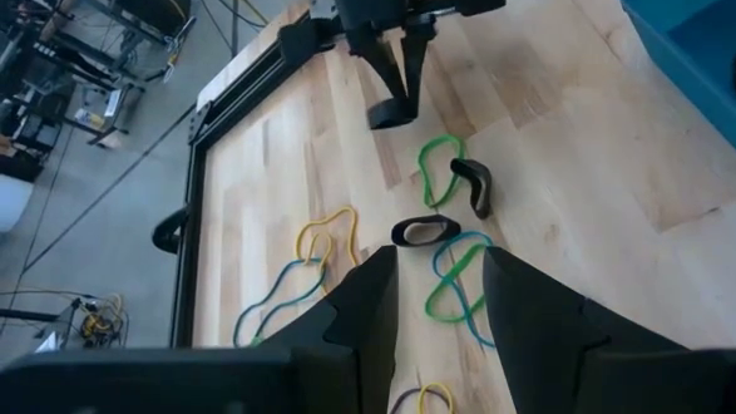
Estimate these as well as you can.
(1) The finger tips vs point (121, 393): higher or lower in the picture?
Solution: higher
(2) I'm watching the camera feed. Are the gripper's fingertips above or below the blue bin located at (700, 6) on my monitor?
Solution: below
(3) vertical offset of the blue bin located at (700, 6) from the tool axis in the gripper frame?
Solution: 8.1 centimetres up
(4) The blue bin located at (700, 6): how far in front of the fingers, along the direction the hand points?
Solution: 20.1 centimetres
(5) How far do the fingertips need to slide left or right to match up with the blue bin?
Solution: 18.8 centimetres right
